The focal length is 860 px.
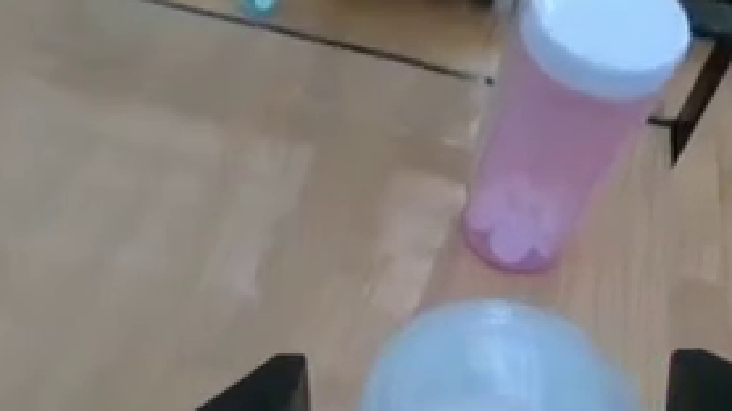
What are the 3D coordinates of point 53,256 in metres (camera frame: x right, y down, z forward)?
(-0.119, 0.020, 0.336)

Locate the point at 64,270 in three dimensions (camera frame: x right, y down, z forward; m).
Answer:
(-0.114, 0.025, 0.333)

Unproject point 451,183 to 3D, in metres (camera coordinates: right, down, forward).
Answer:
(0.038, -0.010, 0.380)

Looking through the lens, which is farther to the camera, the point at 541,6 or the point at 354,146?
the point at 354,146

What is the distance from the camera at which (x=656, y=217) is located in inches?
15.04

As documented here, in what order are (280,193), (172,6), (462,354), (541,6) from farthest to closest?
(172,6), (280,193), (541,6), (462,354)

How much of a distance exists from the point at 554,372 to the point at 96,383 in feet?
0.805

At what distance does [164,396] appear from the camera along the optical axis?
12.06 inches

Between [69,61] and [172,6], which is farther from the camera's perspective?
[172,6]

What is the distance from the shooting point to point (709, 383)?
95 mm

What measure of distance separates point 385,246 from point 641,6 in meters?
0.228

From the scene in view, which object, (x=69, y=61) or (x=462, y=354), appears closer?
(x=462, y=354)

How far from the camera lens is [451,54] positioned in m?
0.430

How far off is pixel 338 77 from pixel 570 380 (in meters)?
0.328

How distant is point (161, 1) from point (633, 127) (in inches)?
13.16

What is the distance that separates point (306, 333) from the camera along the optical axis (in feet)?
1.072

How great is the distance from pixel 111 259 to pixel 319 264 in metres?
0.080

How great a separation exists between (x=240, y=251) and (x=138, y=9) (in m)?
0.149

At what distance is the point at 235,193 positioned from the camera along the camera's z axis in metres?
0.363

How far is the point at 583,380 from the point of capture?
95 millimetres

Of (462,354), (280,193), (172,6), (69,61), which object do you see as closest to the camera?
(462,354)

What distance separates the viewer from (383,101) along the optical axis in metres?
0.405

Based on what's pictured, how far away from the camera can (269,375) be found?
0.323ft
